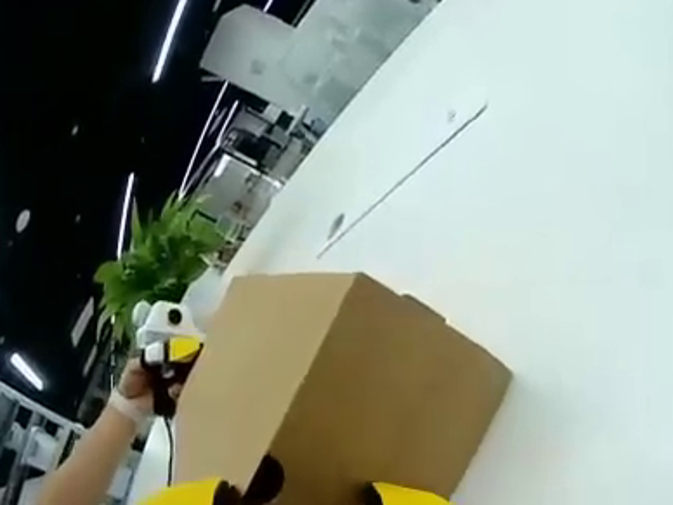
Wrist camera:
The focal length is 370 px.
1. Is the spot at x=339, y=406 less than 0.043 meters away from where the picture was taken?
no
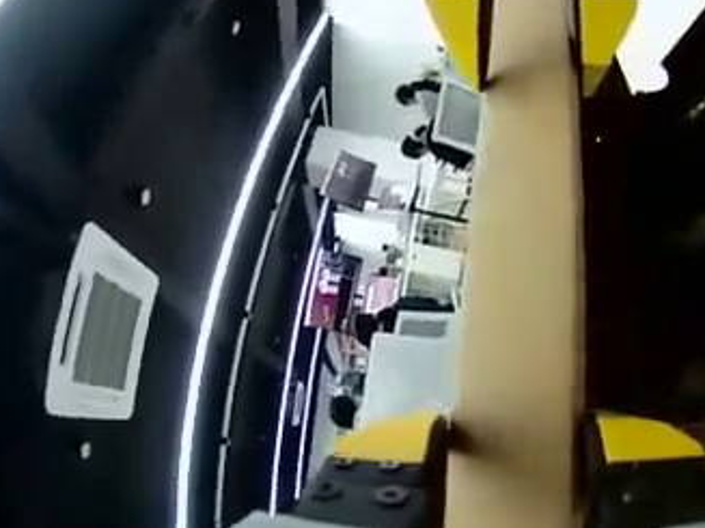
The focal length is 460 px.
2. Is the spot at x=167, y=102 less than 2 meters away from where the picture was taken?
no
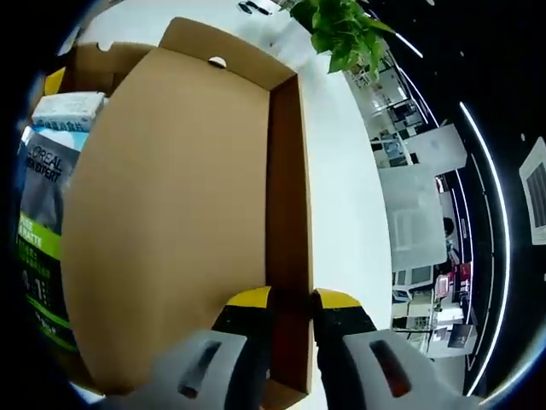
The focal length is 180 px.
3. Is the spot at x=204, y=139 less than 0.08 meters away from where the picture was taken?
no
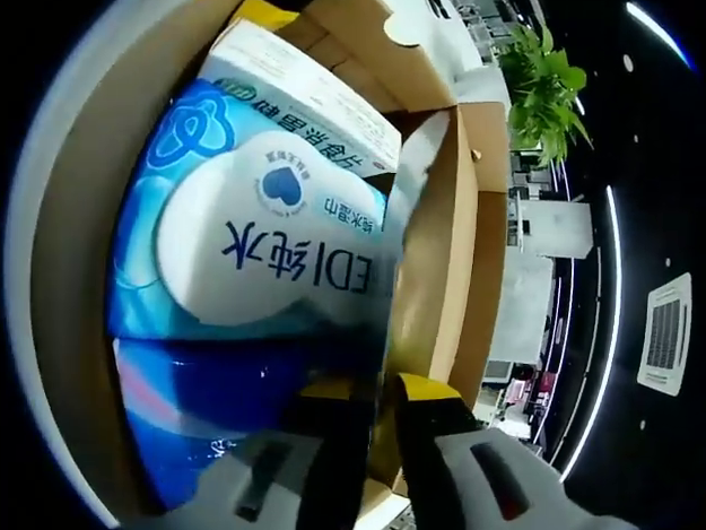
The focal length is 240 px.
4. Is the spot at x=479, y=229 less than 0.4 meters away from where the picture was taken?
yes
